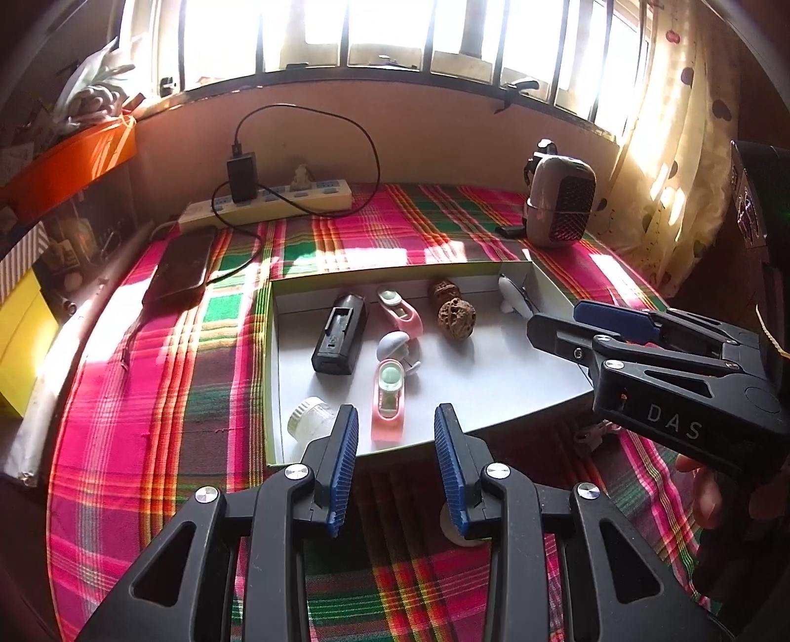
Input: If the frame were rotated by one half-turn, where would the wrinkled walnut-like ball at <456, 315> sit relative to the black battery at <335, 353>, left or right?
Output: left
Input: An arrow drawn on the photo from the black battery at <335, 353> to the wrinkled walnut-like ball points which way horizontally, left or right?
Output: right
